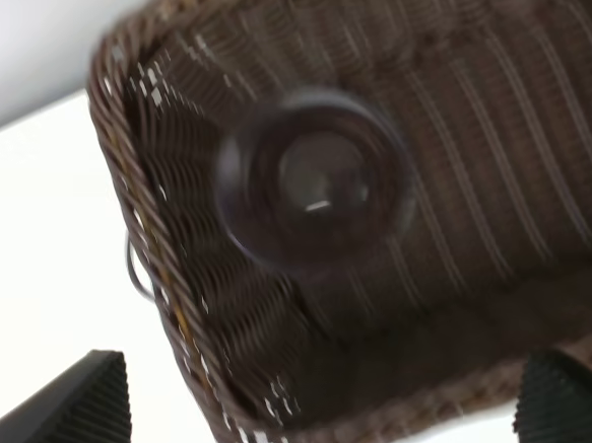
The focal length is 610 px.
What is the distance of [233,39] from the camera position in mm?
271

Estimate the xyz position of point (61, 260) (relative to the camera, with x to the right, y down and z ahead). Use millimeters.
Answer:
(-129, 21, 345)

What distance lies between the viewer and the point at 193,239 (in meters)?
0.253

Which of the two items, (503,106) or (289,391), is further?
(503,106)

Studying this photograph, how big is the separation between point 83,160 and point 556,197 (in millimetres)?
248

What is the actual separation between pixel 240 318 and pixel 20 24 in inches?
8.09

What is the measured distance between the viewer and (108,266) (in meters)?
0.339

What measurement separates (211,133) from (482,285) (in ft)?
0.509

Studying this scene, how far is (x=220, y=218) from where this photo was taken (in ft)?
0.959

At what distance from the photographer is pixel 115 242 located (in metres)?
0.338

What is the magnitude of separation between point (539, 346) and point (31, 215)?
270 mm

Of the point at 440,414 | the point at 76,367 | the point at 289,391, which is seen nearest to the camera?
the point at 76,367

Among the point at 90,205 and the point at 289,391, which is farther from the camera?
the point at 90,205

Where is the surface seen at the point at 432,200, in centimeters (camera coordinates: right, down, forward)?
(7.0, -1.1, 31.5)

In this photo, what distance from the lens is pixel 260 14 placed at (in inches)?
10.24

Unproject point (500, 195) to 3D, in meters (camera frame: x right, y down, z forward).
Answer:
(0.102, -0.013, 0.307)

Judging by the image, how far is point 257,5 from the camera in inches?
10.03

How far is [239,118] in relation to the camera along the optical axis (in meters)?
0.315

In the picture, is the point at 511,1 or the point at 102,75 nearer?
the point at 102,75

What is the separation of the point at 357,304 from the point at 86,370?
0.223 m

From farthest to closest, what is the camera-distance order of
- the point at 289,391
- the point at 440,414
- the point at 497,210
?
the point at 497,210, the point at 289,391, the point at 440,414

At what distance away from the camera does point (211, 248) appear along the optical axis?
26.6 cm

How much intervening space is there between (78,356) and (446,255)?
0.207 metres
